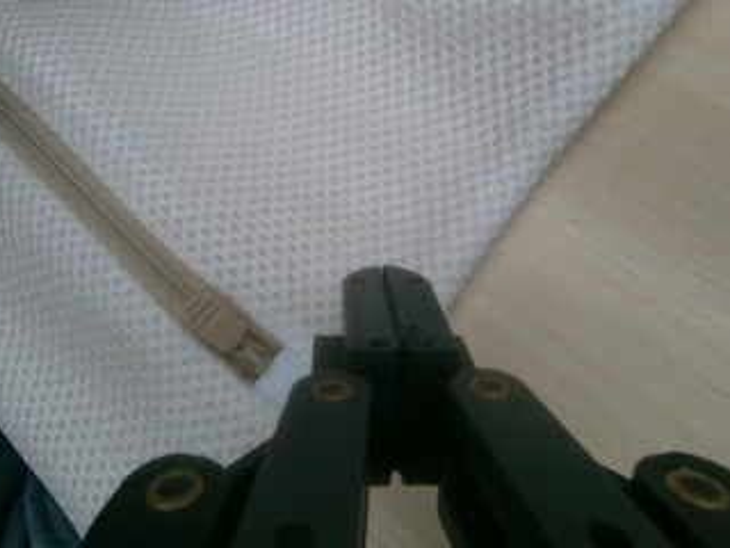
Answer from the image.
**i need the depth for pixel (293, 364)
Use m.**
Pixel (293, 364) sits about 0.132 meters away.

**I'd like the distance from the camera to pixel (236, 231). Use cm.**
Approximately 14.7 centimeters.

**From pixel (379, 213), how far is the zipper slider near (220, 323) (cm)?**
Best guess: 5.6 centimeters.

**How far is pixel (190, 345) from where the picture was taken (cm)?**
Approximately 13.9 centimeters.

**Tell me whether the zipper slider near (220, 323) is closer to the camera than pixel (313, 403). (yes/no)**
no

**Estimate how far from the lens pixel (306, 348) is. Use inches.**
Close to 5.3 inches.

